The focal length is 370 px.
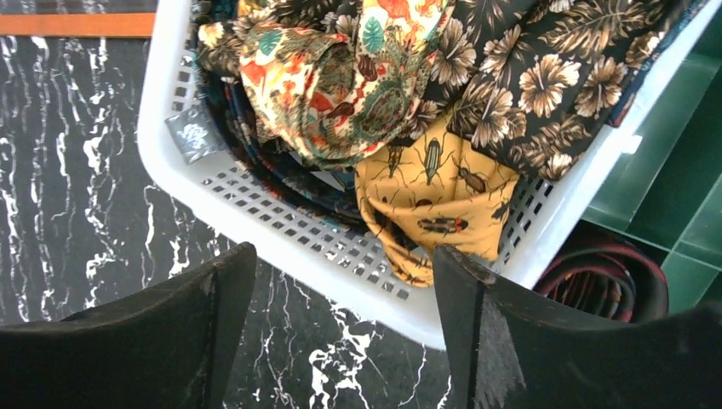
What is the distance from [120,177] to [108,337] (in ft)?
1.382

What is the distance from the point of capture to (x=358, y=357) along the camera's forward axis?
0.350 m

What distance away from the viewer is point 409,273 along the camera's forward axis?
0.710ft

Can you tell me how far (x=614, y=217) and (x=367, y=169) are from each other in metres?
0.176

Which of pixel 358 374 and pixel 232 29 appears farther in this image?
pixel 358 374

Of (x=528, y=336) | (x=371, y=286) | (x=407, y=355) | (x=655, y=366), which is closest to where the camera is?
(x=655, y=366)

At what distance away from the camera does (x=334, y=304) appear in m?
0.348

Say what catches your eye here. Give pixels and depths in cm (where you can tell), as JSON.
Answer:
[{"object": "white basket", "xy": [298, 265], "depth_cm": 22.6}, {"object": "yellow tie", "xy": [433, 204]}, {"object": "dark red coil", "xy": [604, 273], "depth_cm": 18.3}, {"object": "ties", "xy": [375, 69]}, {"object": "green tray", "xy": [689, 204], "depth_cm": 19.4}]

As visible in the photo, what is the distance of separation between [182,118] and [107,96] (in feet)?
0.759

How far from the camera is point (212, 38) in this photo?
21.9 centimetres

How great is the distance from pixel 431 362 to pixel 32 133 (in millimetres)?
533

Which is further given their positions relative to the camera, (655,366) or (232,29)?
(232,29)

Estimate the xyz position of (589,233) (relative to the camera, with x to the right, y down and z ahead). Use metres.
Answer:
(0.123, 0.013, 0.198)

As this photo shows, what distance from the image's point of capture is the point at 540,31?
155 mm

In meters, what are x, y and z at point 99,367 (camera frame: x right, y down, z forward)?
(-0.043, 0.026, 0.060)

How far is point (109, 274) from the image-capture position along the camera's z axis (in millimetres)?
450

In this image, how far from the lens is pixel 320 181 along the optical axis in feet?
0.861

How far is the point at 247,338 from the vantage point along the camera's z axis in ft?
1.291
